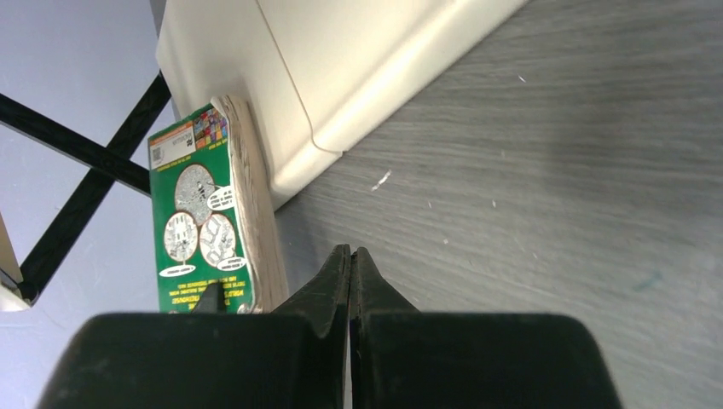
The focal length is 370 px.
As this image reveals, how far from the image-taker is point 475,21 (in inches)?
6.16

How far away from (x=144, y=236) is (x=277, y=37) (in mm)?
504

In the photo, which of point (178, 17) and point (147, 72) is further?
point (147, 72)

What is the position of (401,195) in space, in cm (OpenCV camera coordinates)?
(3.0, -0.9, 24.3)

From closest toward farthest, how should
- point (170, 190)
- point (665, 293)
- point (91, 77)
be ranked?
1. point (665, 293)
2. point (170, 190)
3. point (91, 77)

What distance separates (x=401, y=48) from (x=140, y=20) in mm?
549

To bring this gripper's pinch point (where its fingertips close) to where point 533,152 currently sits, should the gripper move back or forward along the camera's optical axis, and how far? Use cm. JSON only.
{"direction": "forward", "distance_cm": 2.3}

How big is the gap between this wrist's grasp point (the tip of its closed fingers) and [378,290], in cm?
5.4

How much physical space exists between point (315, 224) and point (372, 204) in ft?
0.270

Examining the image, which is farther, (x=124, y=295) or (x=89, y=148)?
(x=124, y=295)

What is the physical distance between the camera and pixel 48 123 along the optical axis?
37.3cm

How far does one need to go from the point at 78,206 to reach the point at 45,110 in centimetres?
23.5

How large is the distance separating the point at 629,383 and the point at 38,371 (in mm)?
749

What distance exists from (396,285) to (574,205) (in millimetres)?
138

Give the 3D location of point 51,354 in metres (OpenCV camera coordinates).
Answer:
(-0.475, 0.227, 0.567)

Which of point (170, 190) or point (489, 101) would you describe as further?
point (170, 190)

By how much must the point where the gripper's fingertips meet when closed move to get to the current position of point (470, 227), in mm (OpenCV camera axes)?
(67, -8, 61)

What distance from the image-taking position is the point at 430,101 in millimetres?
207

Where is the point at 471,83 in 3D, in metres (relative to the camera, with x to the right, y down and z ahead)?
(0.058, -0.063, 0.186)

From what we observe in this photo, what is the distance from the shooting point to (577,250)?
0.555 feet

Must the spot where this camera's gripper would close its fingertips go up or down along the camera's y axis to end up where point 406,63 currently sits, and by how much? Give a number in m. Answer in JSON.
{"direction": "up", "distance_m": 0.090}

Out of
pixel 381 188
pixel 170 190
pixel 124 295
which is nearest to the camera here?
pixel 381 188

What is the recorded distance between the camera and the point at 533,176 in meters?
0.175

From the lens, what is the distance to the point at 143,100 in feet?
1.459

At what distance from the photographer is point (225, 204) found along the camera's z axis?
0.990ft

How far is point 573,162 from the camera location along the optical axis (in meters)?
0.161

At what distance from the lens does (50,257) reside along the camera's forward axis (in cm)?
34.7
